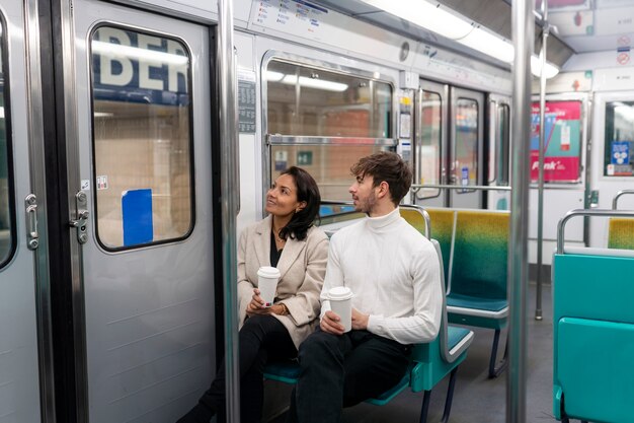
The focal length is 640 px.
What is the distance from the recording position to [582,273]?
8.52 feet

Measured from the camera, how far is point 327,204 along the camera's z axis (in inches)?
158

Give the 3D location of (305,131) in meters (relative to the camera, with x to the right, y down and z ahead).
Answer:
(-0.08, -0.58, 4.62)

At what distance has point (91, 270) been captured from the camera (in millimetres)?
2787

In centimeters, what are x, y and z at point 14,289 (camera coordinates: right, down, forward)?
(-118, 30, 250)

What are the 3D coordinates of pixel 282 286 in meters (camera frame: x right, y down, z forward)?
(-0.18, 0.38, 3.22)

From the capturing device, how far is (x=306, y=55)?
397 cm

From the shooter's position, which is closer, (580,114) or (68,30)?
(68,30)

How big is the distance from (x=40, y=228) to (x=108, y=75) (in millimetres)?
750

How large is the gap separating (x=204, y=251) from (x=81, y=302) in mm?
781

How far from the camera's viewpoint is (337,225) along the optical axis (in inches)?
174

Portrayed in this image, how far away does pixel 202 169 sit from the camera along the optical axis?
331 centimetres

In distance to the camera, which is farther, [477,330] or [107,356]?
[477,330]

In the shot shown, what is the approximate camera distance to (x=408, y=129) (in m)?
5.34

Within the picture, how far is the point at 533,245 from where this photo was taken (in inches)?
311

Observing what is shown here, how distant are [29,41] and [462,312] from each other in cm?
293

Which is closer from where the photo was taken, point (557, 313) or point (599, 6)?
point (557, 313)

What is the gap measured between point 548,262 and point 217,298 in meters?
5.26

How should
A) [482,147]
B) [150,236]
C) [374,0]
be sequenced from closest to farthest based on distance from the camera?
[150,236] → [374,0] → [482,147]

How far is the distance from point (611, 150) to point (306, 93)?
469cm

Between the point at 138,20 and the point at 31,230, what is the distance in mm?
1074

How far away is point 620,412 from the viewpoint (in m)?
2.55

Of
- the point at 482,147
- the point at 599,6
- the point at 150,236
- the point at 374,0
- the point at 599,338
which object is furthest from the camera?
the point at 482,147
